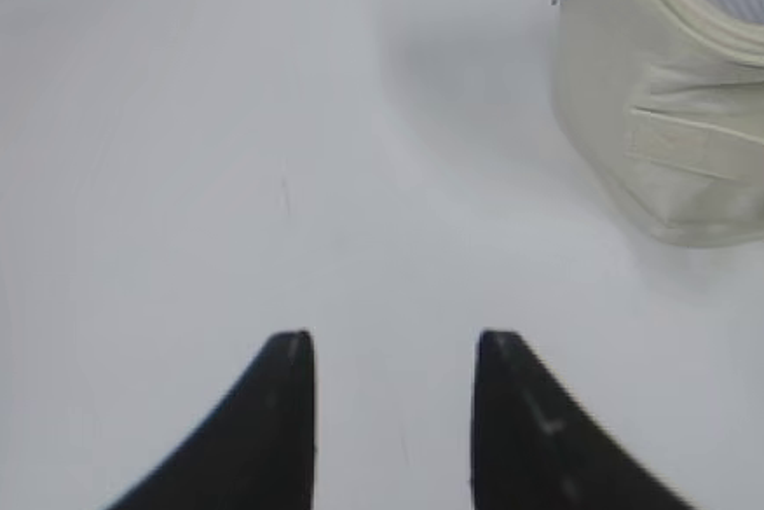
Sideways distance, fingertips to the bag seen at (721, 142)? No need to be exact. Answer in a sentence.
My estimate is 15 cm to the right.
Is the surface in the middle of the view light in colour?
Yes, the surface is a pale whitish grey.
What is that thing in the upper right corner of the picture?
It looks like a beige fabric bag or soft container with a rounded rim, partly cut off by the edge of the photo.
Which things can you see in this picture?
A beige fabric container, a pale surface, two dark gripper fingers
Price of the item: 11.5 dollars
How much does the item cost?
The item costs 11.5 dollars.
